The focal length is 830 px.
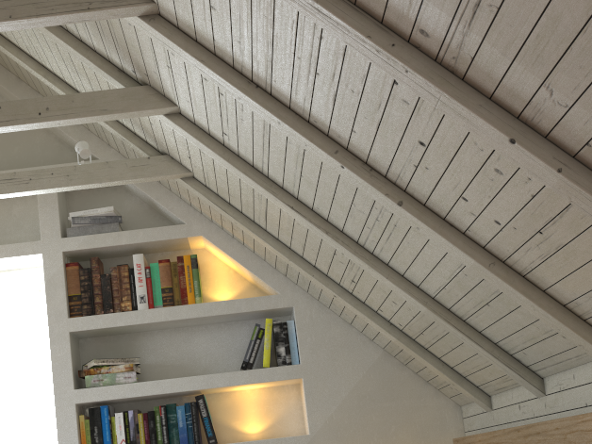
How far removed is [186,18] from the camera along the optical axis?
221 centimetres

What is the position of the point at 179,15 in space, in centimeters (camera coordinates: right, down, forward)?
(-30, -52, 222)

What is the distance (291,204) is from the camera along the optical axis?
2.80m

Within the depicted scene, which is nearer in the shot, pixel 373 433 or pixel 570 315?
pixel 570 315

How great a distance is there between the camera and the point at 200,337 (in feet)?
12.9

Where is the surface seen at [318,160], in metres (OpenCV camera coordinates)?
(0.06, -0.17, 2.41)

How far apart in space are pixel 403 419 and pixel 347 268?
3.18 feet

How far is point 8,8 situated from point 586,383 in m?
1.85

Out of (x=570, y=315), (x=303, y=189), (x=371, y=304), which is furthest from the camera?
(x=371, y=304)

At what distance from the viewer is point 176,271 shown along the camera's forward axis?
3862 millimetres

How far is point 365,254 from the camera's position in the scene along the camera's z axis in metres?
2.76

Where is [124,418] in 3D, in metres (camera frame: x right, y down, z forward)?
(-0.78, 0.88, 3.65)

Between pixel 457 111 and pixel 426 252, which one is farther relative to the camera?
pixel 426 252

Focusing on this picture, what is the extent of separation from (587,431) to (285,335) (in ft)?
6.15

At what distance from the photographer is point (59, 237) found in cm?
385

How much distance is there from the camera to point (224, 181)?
126 inches

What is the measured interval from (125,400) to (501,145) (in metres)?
2.57

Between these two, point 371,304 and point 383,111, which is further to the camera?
point 371,304

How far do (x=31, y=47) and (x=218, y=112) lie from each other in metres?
1.22

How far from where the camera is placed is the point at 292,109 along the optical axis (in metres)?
2.24

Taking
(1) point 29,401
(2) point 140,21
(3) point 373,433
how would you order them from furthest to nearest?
(1) point 29,401 > (3) point 373,433 > (2) point 140,21

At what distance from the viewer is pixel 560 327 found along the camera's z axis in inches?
83.8

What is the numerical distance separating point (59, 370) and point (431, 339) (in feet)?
5.52
